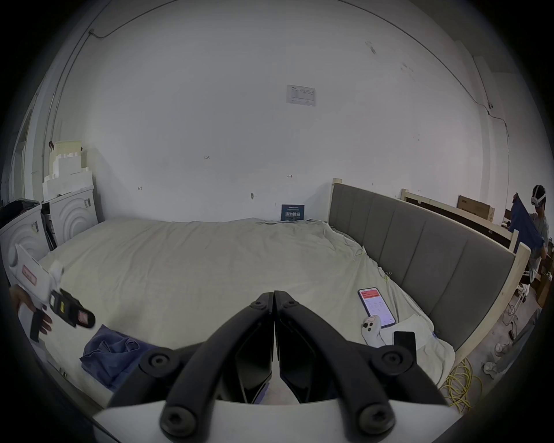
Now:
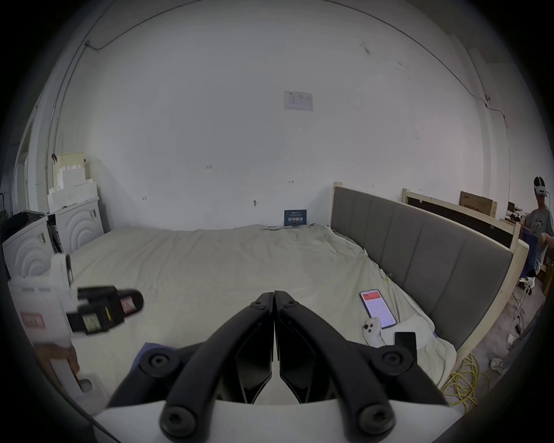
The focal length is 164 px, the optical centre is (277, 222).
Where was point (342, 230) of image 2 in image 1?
[340, 227]
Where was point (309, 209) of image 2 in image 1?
[307, 205]
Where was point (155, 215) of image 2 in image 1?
[150, 205]
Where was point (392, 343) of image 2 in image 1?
[392, 342]
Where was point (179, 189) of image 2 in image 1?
[176, 179]
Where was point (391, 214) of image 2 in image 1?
[392, 212]
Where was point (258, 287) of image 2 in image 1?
[253, 282]
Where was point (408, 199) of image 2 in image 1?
[406, 199]
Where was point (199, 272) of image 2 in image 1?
[193, 264]
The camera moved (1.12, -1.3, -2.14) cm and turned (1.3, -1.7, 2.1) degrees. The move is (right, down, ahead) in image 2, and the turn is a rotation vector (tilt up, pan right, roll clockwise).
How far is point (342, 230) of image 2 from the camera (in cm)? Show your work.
Same point in image 1: (340, 227)
Lens distortion: small
With the camera's turn undone = (340, 227) rotated by (-1.3, 1.7, -2.1) degrees = (346, 228)
Parallax in x = 346 - 342 = 4 px, too small to triangulate
Estimated depth ~ 99.1 cm
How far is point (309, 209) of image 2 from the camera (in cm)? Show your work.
Same point in image 1: (307, 205)
Lens distortion: small
With the camera's turn undone = (307, 205) rotated by (-1.3, 1.7, -2.1) degrees = (311, 207)
Parallax in x = 311 - 309 = 2 px, too small to triangulate
Estimated depth ~ 126.5 cm
